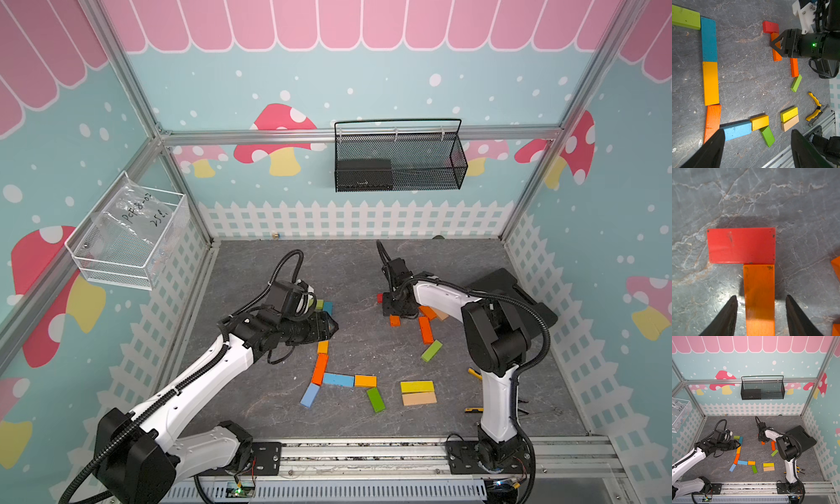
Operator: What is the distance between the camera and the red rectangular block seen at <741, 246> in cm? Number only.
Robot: 8.6
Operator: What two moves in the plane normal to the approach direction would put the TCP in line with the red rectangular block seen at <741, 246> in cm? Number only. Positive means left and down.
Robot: 1.9, -5.2
